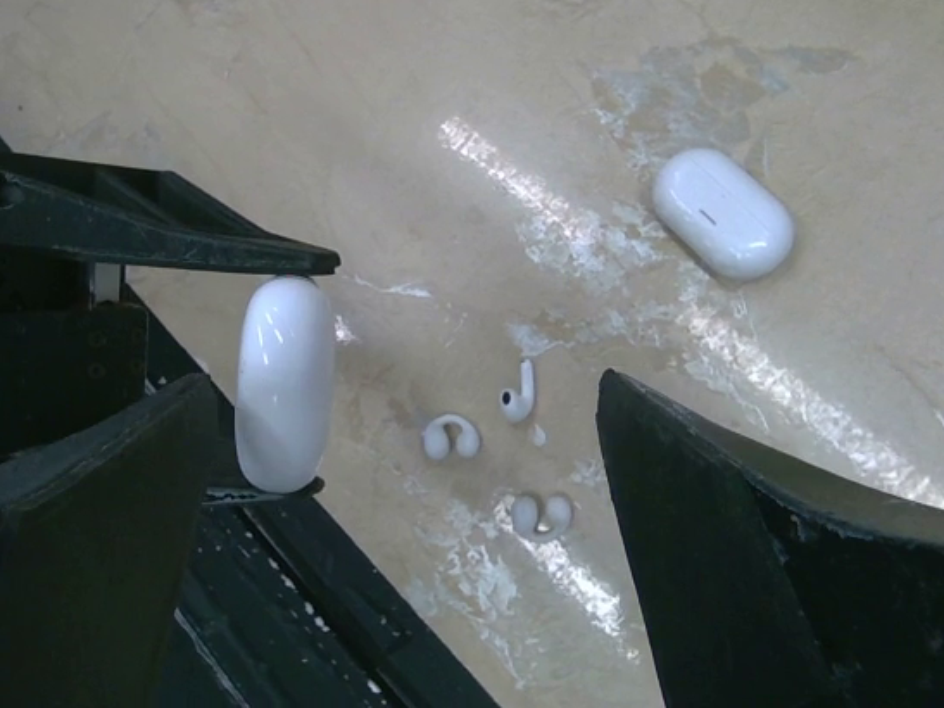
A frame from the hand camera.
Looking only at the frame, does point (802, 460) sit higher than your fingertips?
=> No
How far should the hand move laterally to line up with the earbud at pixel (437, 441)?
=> Right 0.6 inches
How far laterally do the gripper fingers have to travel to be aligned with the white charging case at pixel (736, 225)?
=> Right 5.6 inches
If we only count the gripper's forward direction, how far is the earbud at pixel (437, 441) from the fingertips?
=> Roughly 3.2 inches
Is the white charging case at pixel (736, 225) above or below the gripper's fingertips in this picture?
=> Above
